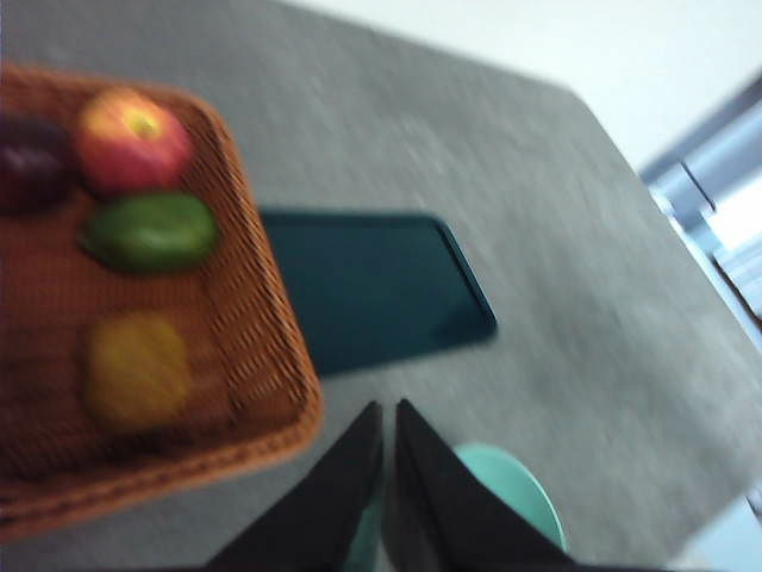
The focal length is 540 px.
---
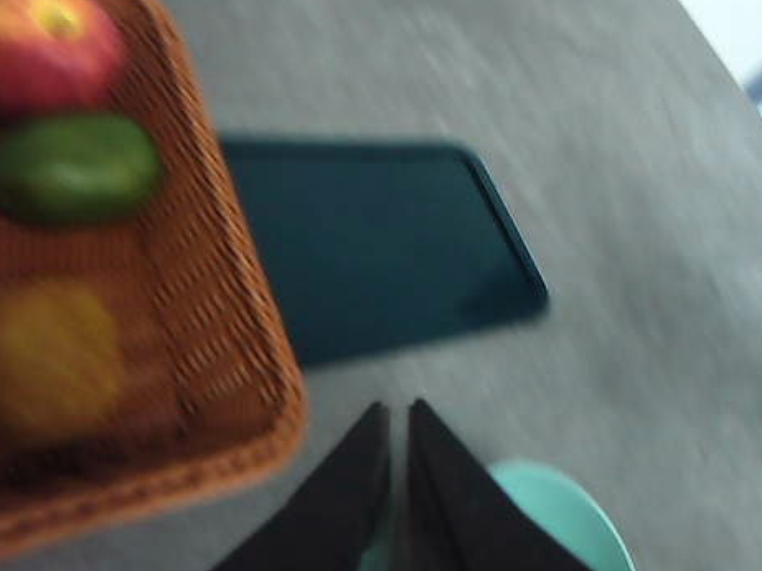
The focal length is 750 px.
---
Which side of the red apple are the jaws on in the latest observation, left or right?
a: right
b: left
a: right
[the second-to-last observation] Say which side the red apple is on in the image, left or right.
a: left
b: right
a: left
